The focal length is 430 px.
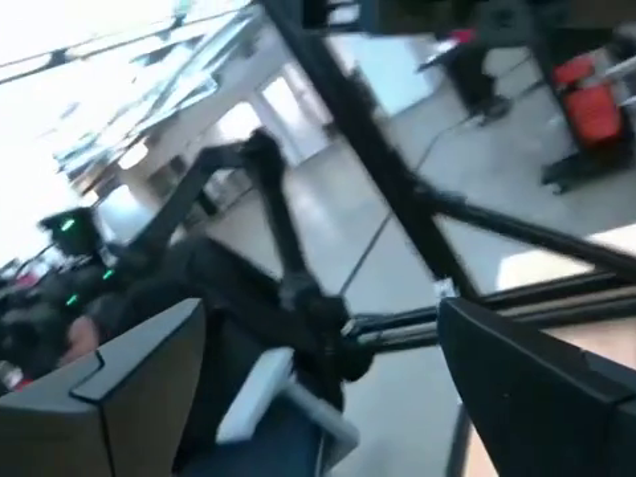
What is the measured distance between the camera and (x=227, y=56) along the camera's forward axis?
4.88 m

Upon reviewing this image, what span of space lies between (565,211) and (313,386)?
1.78 m

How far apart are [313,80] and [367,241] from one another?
2.96m

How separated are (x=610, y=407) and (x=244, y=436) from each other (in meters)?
0.89

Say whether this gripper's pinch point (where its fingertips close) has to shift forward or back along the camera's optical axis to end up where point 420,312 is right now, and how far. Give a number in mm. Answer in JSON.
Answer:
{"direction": "forward", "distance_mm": 592}

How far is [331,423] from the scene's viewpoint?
106.8cm

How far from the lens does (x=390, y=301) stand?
2.55m

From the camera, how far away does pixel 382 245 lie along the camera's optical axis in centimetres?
330.9

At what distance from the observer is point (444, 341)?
0.11 metres

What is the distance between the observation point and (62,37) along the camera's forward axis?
2760 millimetres

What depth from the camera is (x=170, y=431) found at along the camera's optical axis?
80 millimetres

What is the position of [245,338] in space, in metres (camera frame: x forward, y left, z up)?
(1.077, 0.185, -0.255)

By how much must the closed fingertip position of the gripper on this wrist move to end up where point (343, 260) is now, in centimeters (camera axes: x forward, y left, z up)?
(323.6, -18.9, -15.1)

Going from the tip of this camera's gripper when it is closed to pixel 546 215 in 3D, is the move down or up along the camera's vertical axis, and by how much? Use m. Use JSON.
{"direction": "up", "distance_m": 0.137}

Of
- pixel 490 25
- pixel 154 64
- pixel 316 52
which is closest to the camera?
pixel 490 25

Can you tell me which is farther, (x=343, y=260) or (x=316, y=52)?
(x=343, y=260)

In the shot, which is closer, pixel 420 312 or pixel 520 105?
pixel 420 312

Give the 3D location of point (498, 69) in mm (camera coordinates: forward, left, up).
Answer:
(2378, -957, 900)

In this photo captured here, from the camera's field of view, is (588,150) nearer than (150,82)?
Yes

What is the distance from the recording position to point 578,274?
573mm

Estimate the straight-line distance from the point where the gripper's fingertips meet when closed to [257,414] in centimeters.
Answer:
85.9

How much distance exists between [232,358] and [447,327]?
3.553ft

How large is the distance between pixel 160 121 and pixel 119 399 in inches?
202.71

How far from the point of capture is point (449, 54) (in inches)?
143.54

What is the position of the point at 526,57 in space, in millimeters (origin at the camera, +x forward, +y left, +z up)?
(2248, -1040, 907)

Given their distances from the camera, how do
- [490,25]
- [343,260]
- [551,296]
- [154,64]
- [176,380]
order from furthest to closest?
[154,64] > [343,260] > [551,296] > [490,25] > [176,380]

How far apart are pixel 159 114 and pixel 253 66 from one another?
48.94 inches
